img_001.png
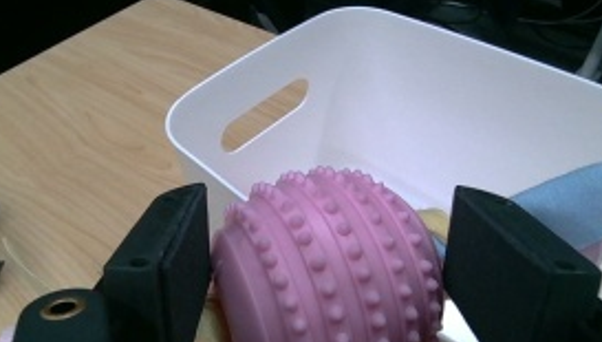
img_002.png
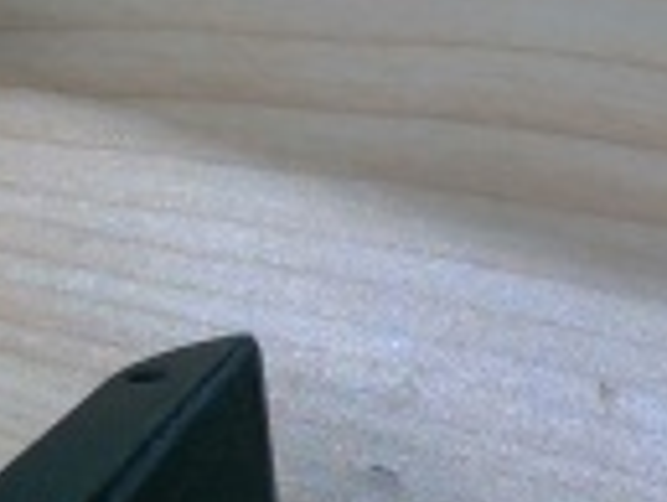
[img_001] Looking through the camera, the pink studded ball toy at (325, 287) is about 0.089 meters away.
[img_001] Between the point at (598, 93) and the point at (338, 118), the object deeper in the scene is the point at (338, 118).
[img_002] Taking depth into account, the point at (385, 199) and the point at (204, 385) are 0.044 meters apart.
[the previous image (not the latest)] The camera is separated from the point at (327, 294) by 0.089 meters.
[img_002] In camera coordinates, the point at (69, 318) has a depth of 0.123 meters.
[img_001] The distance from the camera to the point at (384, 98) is 0.365 meters.
